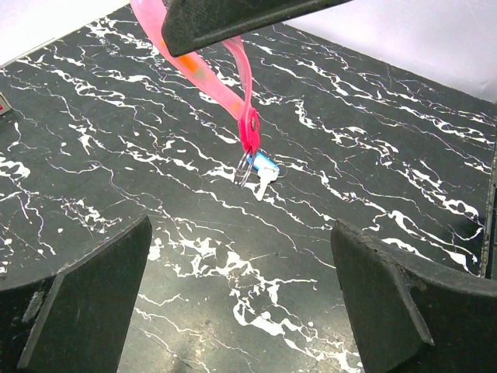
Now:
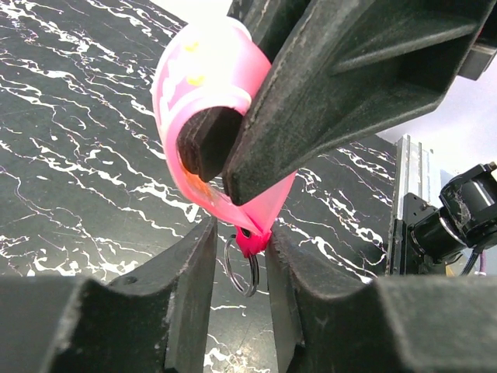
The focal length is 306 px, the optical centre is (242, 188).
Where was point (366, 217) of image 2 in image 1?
[456, 188]
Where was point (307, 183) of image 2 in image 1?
[382, 155]
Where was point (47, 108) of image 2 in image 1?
[130, 109]
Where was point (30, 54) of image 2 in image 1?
[114, 64]
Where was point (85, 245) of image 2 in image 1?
[165, 224]
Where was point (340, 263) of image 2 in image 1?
[423, 238]
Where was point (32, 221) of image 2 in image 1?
[123, 205]
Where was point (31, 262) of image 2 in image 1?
hidden
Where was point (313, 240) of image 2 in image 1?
[390, 214]
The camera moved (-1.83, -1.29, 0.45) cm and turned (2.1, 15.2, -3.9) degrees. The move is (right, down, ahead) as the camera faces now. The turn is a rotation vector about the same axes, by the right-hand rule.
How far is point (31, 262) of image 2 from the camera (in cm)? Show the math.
Match in image 1: hidden, so can't triangulate
Depth by eye ≈ 26.9 cm
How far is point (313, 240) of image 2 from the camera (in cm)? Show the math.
Match in image 1: (390, 214)
Lens distortion: small
Corrected for the turn = (390, 214) rotated by (-2.1, -15.2, 3.9) degrees = (298, 229)
Parallax in x = 298 - 313 = -15 px
Pixels from centre = 298 - 242 = 56 px
Depth = (focal length · move right - pixels from centre · move ahead) / parallax = (306 · (-1.83) - 56 · 0.45) / (-15) = (-559.98 - 25.2) / (-15) = -585.18 / (-15) = 39.0 cm
